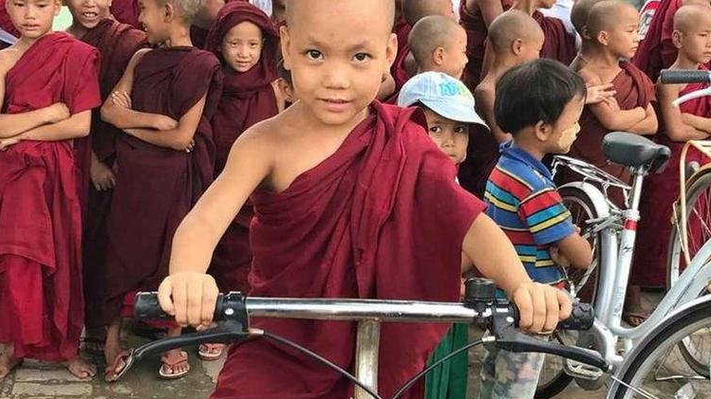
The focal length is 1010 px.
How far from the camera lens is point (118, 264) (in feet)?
13.3

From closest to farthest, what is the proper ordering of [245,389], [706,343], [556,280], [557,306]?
[557,306], [245,389], [556,280], [706,343]

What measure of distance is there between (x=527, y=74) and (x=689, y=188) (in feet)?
4.20

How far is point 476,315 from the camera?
162 centimetres

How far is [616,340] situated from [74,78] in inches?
87.6

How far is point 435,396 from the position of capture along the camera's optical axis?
303cm

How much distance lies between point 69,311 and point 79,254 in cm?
23

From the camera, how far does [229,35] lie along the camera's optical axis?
4137 millimetres

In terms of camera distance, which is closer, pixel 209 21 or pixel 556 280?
pixel 556 280

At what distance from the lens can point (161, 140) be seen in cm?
393

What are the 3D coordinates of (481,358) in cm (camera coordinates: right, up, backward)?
(55, -69, -438)

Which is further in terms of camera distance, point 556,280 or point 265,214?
point 556,280

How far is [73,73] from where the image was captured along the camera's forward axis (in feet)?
12.4

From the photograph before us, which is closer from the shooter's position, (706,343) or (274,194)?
(274,194)

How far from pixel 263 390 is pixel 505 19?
2772 millimetres

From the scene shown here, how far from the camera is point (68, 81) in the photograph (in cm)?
378

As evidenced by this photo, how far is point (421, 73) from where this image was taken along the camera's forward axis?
149 inches

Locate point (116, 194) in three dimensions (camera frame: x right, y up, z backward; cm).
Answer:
(-96, 2, -404)

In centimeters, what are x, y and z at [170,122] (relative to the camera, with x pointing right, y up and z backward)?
(-72, 30, -392)

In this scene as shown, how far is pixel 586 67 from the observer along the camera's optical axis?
4.56 m

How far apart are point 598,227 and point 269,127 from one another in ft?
6.29

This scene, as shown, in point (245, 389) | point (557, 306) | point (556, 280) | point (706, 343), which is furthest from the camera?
point (706, 343)

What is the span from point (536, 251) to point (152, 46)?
1800mm
